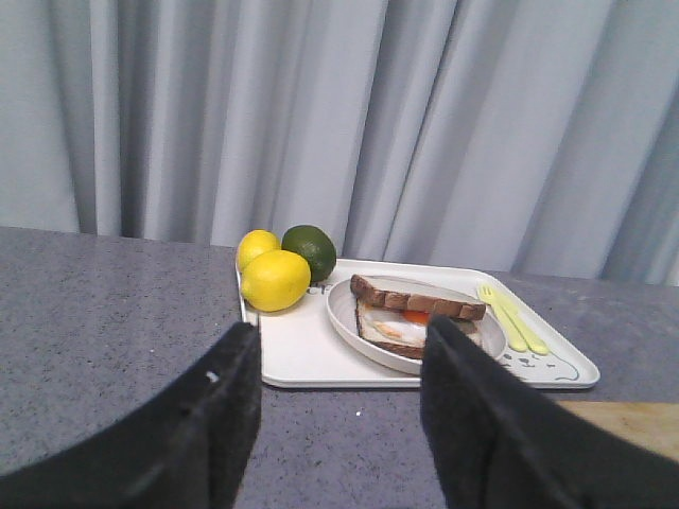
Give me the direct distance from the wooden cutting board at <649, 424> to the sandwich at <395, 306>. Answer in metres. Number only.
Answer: 0.255
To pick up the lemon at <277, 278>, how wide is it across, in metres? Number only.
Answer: 0.075
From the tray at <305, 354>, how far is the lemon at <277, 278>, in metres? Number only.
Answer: 0.087
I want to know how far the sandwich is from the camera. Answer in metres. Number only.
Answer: 0.529
